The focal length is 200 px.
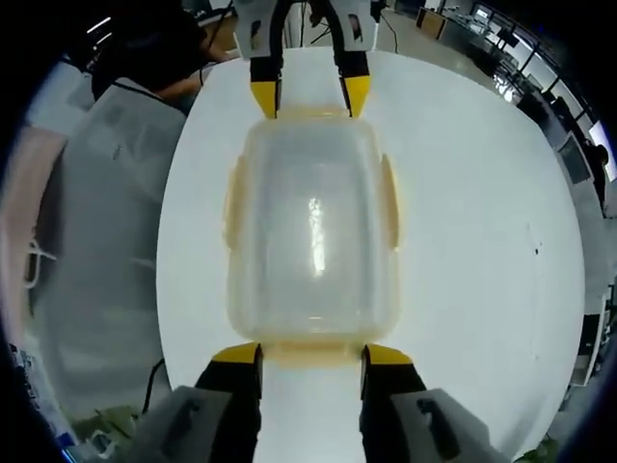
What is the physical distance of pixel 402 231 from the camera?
0.643 feet

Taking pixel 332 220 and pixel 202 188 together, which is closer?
pixel 332 220

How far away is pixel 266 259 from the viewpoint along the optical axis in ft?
0.614

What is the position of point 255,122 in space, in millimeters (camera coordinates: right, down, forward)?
(-74, -169, 232)

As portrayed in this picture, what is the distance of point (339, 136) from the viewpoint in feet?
0.703

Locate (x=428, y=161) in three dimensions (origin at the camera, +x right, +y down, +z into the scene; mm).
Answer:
(153, -109, 214)

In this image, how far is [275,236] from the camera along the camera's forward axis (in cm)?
19.1

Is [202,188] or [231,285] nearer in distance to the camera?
[231,285]

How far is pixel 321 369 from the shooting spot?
17.1 cm

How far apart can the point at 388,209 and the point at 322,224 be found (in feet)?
0.237

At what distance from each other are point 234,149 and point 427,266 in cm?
26.5

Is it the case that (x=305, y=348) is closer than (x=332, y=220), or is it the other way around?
(x=305, y=348)

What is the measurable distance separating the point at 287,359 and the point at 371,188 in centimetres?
17.6

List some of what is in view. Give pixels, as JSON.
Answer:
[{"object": "person", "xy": [145, 50]}]

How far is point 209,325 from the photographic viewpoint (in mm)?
182

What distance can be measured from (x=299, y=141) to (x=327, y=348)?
214 millimetres

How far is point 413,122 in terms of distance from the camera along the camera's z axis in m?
0.228

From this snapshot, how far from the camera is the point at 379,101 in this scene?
9.35 inches
